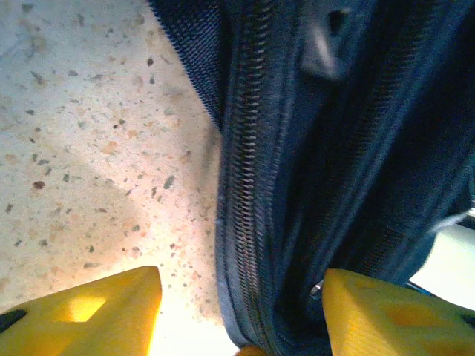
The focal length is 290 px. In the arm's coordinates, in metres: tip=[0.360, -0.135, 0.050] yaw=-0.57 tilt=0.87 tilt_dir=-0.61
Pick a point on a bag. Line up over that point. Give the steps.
Bag: pixel (340, 101)
Going straight down, the gripper lands at: (236, 280)
Offset right in the image ≈ 0.039 m
Offset up in the image ≈ 0.052 m
Image right, in the arm's axes = (cos(yaw), sin(yaw)) = (cos(-0.57), sin(-0.57)) = (0.842, -0.540)
Image up, in the arm's axes = (-sin(yaw), cos(yaw)) = (0.540, 0.842)
Move = offset right × image right + offset up × image up = 0.039 × (0.842, -0.540) + 0.052 × (0.540, 0.842) = (0.061, 0.023) m
Goal = tip + move = (0.360, -0.135) + (0.061, 0.023) = (0.421, -0.112) m
Distance to move = √(0.061² + 0.023²) = 0.065 m
Lined up before moving (within 0.02 m)? 0.065 ≥ 0.02, so no
